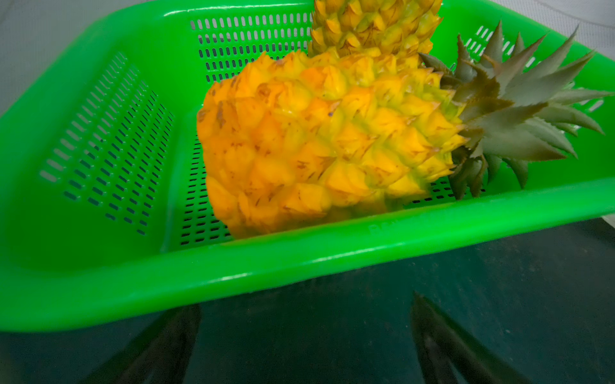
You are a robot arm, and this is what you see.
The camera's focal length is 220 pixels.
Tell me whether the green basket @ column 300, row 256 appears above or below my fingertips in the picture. The green basket @ column 300, row 256 appears above the fingertips in the picture.
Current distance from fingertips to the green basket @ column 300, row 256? 3.4 centimetres, roughly.
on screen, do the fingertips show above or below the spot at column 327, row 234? In the image, the fingertips are below the spot at column 327, row 234.
